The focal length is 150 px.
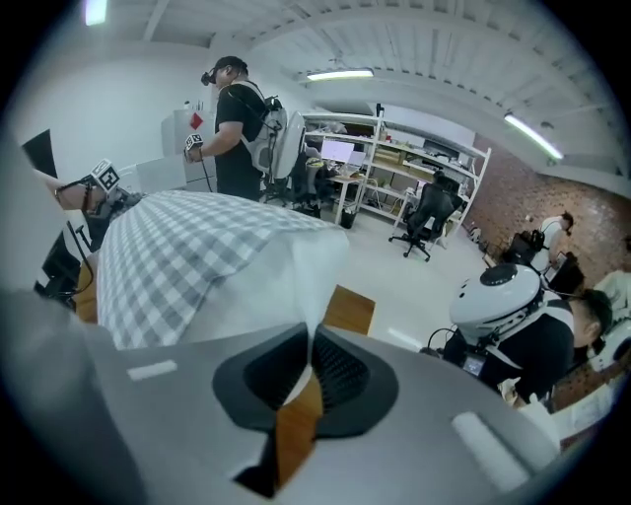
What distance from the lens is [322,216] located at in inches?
85.60

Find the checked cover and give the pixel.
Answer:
(169,257)
